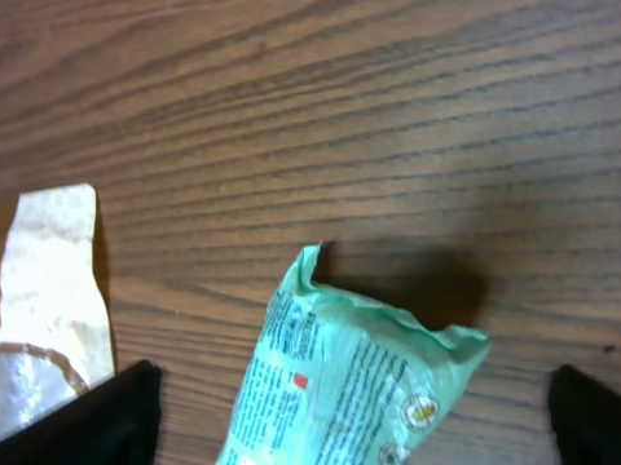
Compared with the teal snack packet, the brown PanTree pouch sits to the left in the photo.
The depth of the teal snack packet relative to the brown PanTree pouch, from the camera's perspective: closer.
